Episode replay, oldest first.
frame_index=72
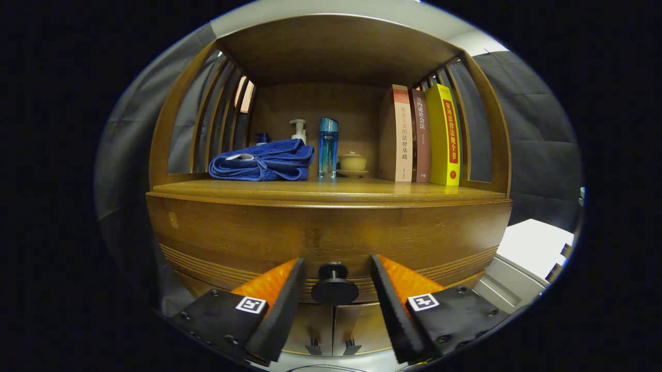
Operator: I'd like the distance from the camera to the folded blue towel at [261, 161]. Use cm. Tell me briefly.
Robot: 23.8 cm.
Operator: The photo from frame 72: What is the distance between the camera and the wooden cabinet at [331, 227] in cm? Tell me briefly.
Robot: Somewhere near 14.6 cm.
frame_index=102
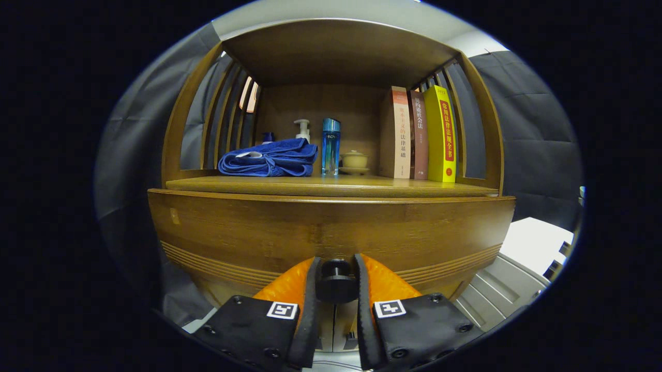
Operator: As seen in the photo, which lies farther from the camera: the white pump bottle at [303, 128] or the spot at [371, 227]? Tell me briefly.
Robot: Probably the white pump bottle at [303, 128].
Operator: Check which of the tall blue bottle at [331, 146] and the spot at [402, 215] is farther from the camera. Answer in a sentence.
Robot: The tall blue bottle at [331, 146] is more distant.
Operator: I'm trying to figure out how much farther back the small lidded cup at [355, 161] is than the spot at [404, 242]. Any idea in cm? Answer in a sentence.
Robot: Depth difference is 28.0 cm.
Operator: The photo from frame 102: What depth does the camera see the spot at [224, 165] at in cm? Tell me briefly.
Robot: Maybe 26.7 cm.
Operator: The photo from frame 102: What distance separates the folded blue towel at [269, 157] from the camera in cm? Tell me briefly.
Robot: Roughly 26.1 cm from the viewpoint.
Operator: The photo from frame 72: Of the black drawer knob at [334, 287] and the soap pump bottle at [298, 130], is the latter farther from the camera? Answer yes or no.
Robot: Yes
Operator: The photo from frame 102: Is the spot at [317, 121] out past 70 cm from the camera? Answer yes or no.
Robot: No
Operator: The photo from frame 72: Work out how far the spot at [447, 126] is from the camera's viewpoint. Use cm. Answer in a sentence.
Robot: The camera is 27.1 cm from the spot at [447, 126].
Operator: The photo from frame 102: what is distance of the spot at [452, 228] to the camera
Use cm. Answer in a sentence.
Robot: I'd estimate 16.1 cm.
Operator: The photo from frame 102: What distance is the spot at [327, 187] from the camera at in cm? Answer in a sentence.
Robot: The camera is 16.8 cm from the spot at [327, 187].
